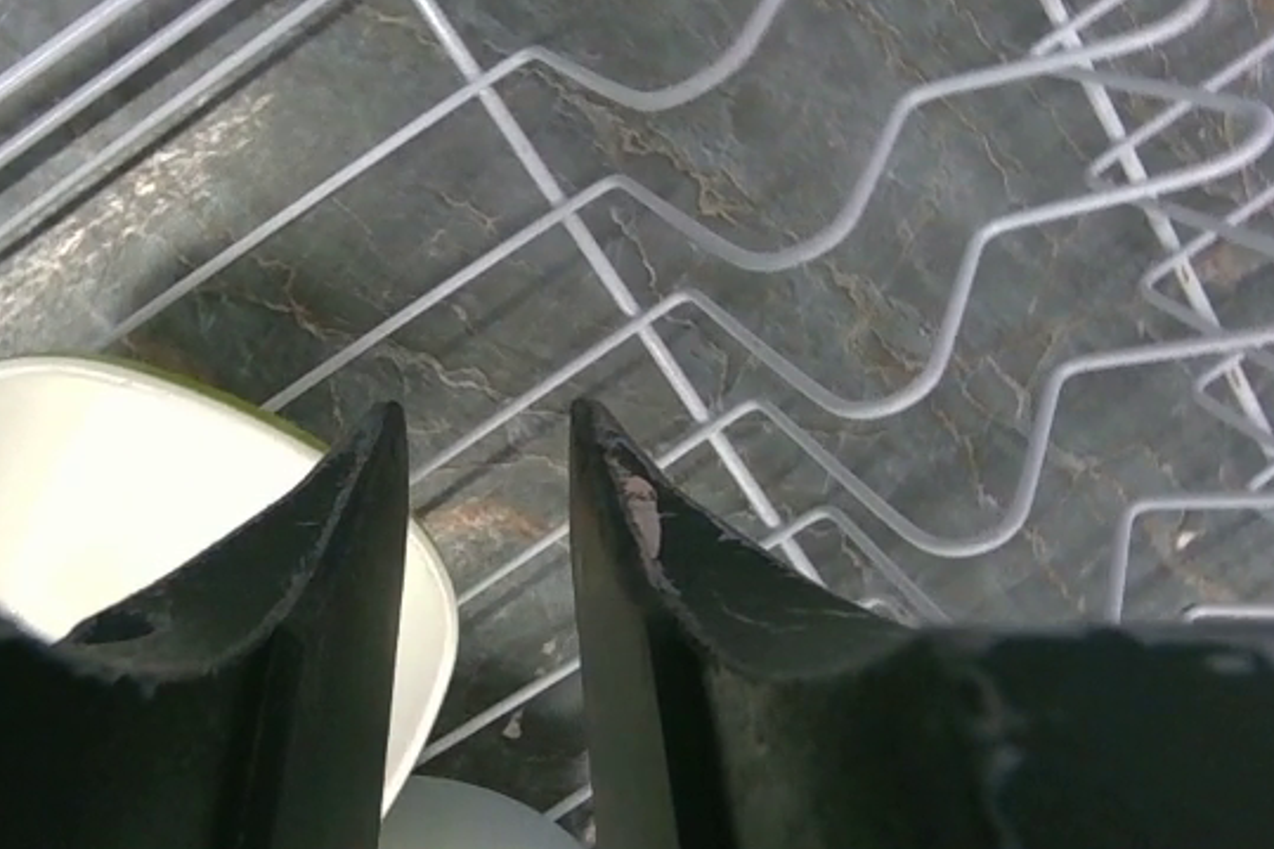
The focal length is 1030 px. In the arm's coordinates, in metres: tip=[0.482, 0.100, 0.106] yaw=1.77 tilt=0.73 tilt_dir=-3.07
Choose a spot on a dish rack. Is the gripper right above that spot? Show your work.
Dish rack: at (1069, 185)
Spot straight below the gripper: (444, 316)
Gap right in the picture: about 0.152 m
Gap up in the picture: about 0.030 m
Picture right, in the arm's axes = (cos(yaw), sin(yaw)) = (cos(1.77), sin(1.77)) = (-0.198, 0.980)
Picture up, in the arm's axes = (-sin(yaw), cos(yaw)) = (-0.980, -0.198)
Move = gap right * picture right + gap up * picture up = 0.152 * (-0.198, 0.980) + 0.030 * (-0.980, -0.198) = (-0.059, 0.143) m
Target = tip + move = (0.482, 0.100) + (-0.059, 0.143) = (0.423, 0.243) m
Length of the move = sqrt((-0.059)^2 + 0.143^2) = 0.155 m
Lined up (within 0.02 m)? 0.155 >= 0.02, so no
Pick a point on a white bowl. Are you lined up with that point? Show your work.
White bowl: at (67, 469)
Spot straight below the gripper: (444, 316)
Gap right in the picture: about -0.082 m
Gap up in the picture: about -0.029 m
Picture right, in the arm's axes = (cos(yaw), sin(yaw)) = (cos(1.77), sin(1.77)) = (-0.198, 0.980)
Picture up, in the arm's axes = (-sin(yaw), cos(yaw)) = (-0.980, -0.198)
Move = gap right * picture right + gap up * picture up = -0.082 * (-0.198, 0.980) + (-0.029) * (-0.980, -0.198) = (0.045, -0.075) m
Target = tip + move = (0.482, 0.100) + (0.045, -0.075) = (0.527, 0.025) m
Length of the move = sqrt(0.045^2 + (-0.075)^2) = 0.087 m
Lined up (within 0.02 m)? 0.087 >= 0.02, so no
